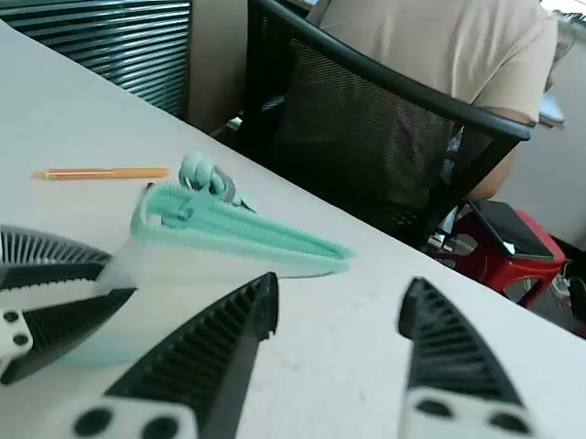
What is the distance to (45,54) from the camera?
0.609m

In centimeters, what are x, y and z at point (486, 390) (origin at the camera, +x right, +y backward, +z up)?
(3.8, -8.5, -3.5)

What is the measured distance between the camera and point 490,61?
0.660 meters

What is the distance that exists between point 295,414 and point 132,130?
40.7 cm

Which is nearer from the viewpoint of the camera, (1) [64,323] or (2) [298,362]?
(1) [64,323]

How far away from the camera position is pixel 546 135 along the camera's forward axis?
1748 mm

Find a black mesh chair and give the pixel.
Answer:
(385,137)

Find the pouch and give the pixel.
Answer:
(230, 233)

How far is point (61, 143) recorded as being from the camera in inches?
19.07

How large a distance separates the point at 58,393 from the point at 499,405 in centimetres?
32.1

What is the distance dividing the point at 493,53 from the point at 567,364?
18.47 inches

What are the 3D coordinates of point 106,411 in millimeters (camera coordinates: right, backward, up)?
(-35, -74, -34)

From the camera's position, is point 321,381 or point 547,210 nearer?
point 321,381

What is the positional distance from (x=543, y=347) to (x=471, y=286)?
102 millimetres

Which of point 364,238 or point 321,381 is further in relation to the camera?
point 364,238

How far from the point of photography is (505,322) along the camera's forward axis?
0.495 metres

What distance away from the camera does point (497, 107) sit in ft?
2.170

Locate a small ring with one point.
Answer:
[203,175]

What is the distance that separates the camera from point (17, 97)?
518mm

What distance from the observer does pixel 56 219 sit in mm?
405
